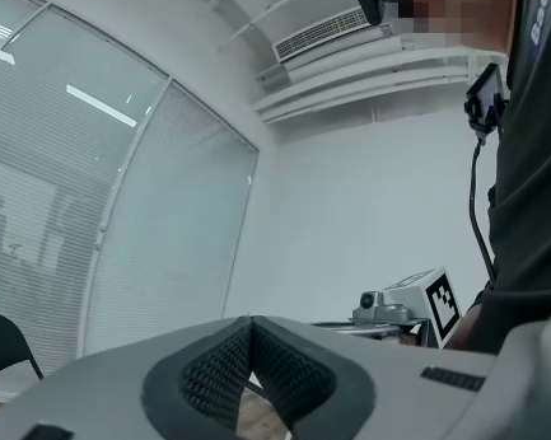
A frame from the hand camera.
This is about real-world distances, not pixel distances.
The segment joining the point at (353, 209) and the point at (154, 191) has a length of 161.8 centimeters.
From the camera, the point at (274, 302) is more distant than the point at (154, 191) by 55.7 centimeters.
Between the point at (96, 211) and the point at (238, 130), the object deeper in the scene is the point at (238, 130).
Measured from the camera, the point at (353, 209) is 168.5 centimeters away.
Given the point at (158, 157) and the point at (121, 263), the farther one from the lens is the point at (158, 157).
